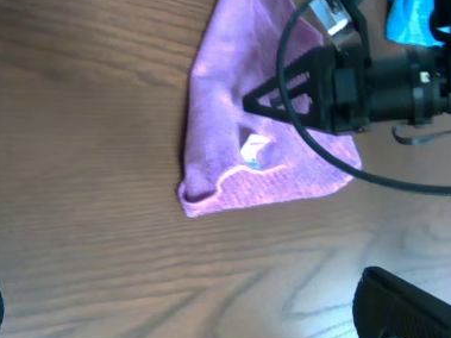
[request] Looking at the image, is the cloth seen at (227,183) situated on the gripper's left or right?
[reply] right
[request] Please estimate how far the cloth seen at (227,183) lies ahead of the gripper tips along its pointing axis. (in centimeters)
[reply] about 22.5cm
